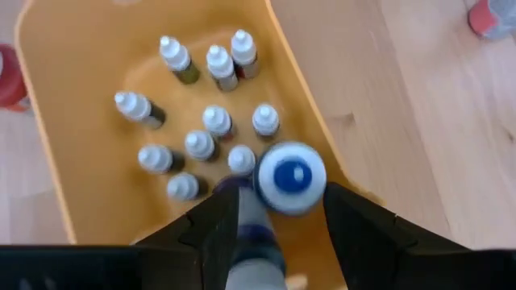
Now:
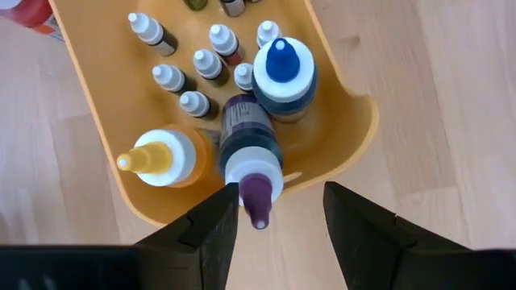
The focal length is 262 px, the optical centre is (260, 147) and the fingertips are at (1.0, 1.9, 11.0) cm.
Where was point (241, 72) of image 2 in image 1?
[236, 158]
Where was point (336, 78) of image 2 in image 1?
[342, 175]
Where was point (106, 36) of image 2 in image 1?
[87, 116]
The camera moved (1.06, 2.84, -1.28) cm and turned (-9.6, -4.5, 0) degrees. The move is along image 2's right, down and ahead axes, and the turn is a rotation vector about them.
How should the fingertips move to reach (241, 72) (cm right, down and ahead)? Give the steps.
In image 1: (236, 158)
Lens distortion: small
Corrected for the turn = (236, 158) rotated by (9.6, 4.5, 0) degrees = (257, 114)
Disparity in y = 114 - 72 = 42 px
Pixels from centre = 114 - 147 = -33 px
Depth = (focal length · move down - pixels from centre · move ahead) / disparity = (262 · 2.84 - (-33) · (-1.28)) / 42 = (744.08 - 42.24) / 42 = 701.84 / 42 = 16.7 cm
Right of the camera = (x - centre x) · depth / focal length = (241 - 260) · 16.7 / 262 = -1.2 cm
Down from the camera = (y - centre y) · depth / focal length = (72 - 147) · 16.7 / 262 = -4.8 cm
Offset = (right, down, depth) - fingertips = (-1.2, -4.8, 16.7) - (1.0, 1.9, 11.0) = (-2.2, -6.7, 5.7) cm
Between the fingers? no
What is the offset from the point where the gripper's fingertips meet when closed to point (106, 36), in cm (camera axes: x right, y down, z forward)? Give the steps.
In image 1: (87, 116)
Lens distortion: small
Corrected for the turn = (87, 116) rotated by (9.6, 4.5, 0) degrees = (110, 73)
Disparity in y = 73 - 36 = 37 px
Pixels from centre = 73 - 147 = -74 px
Depth = (focal length · move down - pixels from centre · move ahead) / disparity = (262 · 2.84 - (-74) · (-1.28)) / 37 = (744.08 - 94.72) / 37 = 649.36 / 37 = 17.6 cm
Right of the camera ≈ -10.6 cm
Down from the camera ≈ -7.5 cm
Offset = (right, down, depth) - fingertips = (-10.6, -7.5, 17.6) - (1.0, 1.9, 11.0) = (-11.6, -9.4, 6.6) cm
Between the fingers? no
